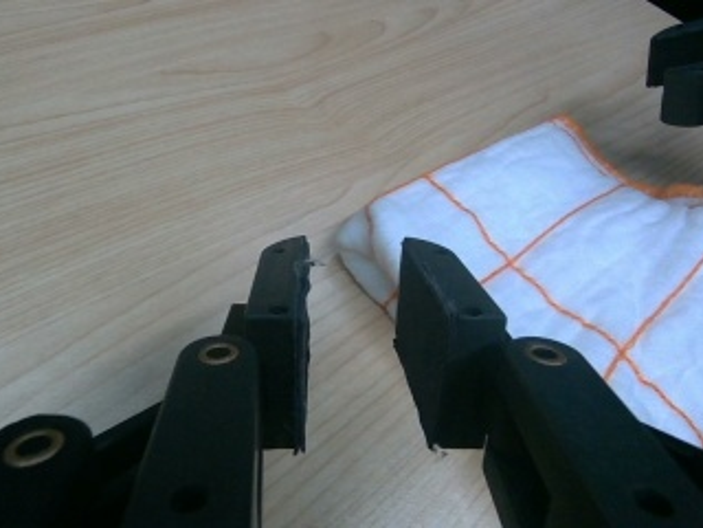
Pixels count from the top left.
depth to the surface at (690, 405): 0.15 meters
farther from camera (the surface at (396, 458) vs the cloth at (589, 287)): the cloth at (589, 287)
